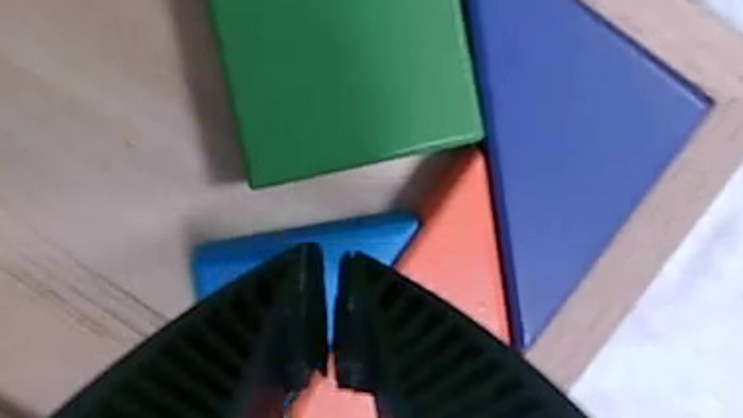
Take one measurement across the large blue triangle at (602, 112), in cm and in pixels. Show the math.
Actual size ≈ 3.3 cm
Endpoints: (485, 130), (705, 97)
Apparent size = √((705 - 485)² + (130 - 97)²) = 222 px
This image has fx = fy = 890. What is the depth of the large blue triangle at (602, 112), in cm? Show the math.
Depth = focal length × actual size / apparent size = 890 × 3.3 / 222 = 13.2 cm
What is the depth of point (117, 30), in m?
0.129
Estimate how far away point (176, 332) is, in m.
0.107
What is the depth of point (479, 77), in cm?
12.7
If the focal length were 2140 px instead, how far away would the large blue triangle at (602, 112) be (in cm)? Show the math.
Depth = focal length × actual size / apparent size = 2140 × 3.3 / 222 = 31.8 cm
